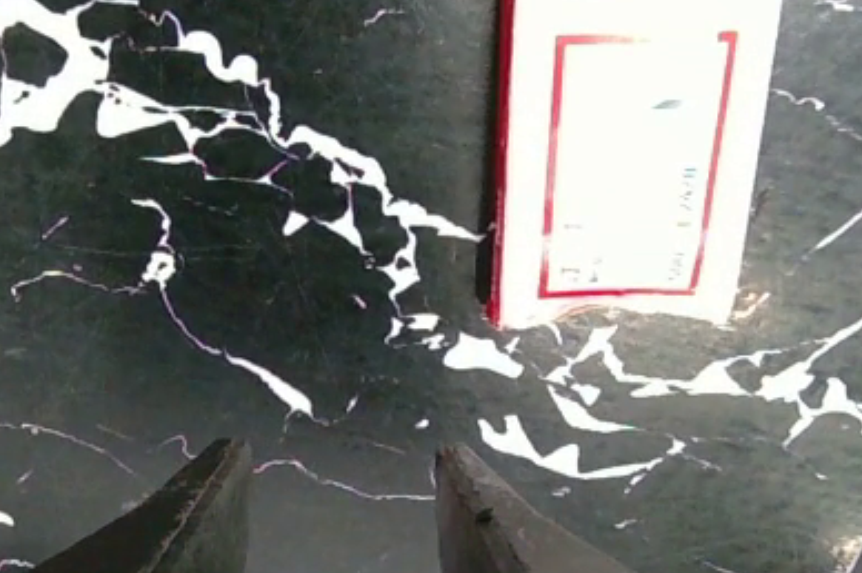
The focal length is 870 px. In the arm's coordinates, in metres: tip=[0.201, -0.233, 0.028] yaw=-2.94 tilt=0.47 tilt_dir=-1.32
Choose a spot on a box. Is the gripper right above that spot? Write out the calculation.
Box: pixel (638, 96)
Going straight down, the gripper lands at: (344, 411)
Error right in the image ≈ 0.044 m
Error up in the image ≈ 0.060 m
Image right, in the arm's axes = (cos(yaw), sin(yaw)) = (cos(-2.94), sin(-2.94)) = (-0.980, -0.200)
Image up, in the arm's axes = (-sin(yaw), cos(yaw)) = (0.200, -0.980)
Move = error right × image right + error up × image up = 0.044 × (-0.980, -0.200) + 0.060 × (0.200, -0.980) = (-0.031, -0.068) m
Goal = tip + move = (0.201, -0.233) + (-0.031, -0.068) = (0.170, -0.301) m
Length of the move = √((-0.031)² + (-0.068)²) = 0.075 m
Lined up (within 0.02 m)? 0.075 ≥ 0.02, so no
